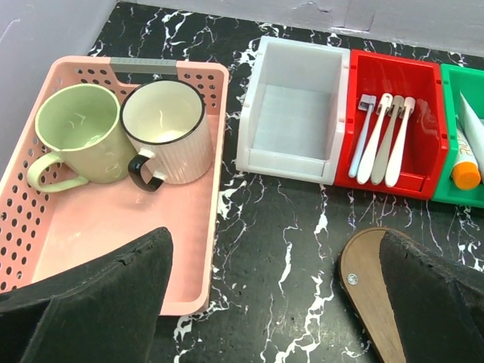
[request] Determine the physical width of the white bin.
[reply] around 4.7 inches
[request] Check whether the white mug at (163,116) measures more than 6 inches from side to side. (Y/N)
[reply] N
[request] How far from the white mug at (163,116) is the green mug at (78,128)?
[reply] around 4.1 inches
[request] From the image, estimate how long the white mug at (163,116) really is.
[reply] around 4.6 inches
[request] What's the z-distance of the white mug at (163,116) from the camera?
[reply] around 15.6 inches
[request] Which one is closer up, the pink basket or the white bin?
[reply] the pink basket
